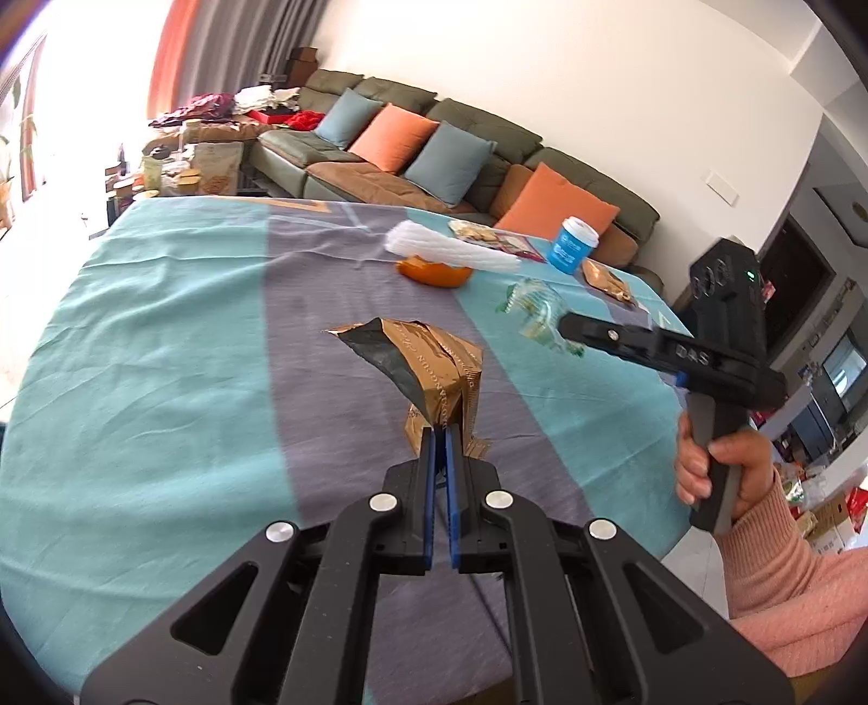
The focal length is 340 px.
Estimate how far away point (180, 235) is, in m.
0.21
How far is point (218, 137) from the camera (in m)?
1.39
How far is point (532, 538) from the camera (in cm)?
6.4
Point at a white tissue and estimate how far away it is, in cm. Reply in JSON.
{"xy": [408, 238], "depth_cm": 28.2}
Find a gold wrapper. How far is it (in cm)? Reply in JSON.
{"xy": [598, 275], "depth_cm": 48.7}
